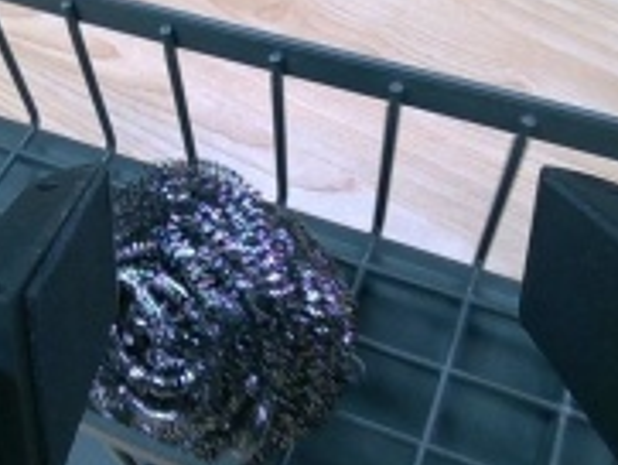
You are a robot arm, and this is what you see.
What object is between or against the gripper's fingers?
A shiny metal scouring ball

Who is nearer to the camera, the point at (349, 162) or the point at (602, 364)?
Looks like the point at (602, 364).

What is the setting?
A dark wire basket sits on a light wood-grain surface.

Which has the larger depth value, the point at (445, 138) or the scouring ball seen at (223, 306)?
The farther one is the point at (445, 138).

How far is the basket seen at (309, 76) from me, looking through this camera? Roughly is fine.
Somewhere near 16cm.

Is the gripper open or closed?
The gripper is open.

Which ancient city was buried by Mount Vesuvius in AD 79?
Pompeii

